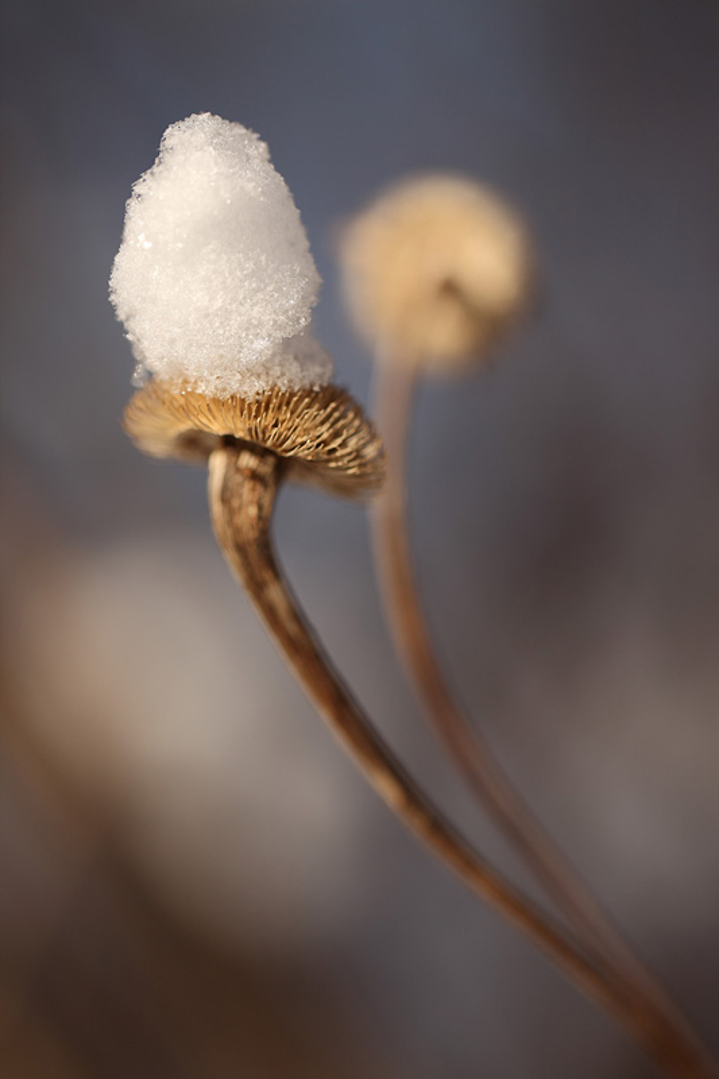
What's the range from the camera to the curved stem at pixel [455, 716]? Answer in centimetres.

5.7 centimetres.

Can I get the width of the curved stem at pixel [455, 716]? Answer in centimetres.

0.2 centimetres.

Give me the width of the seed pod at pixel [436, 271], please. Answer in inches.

0.5 inches.

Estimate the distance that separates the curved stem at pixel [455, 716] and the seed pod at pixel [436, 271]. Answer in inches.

1.2 inches.

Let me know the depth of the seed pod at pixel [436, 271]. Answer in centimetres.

4.8 centimetres.

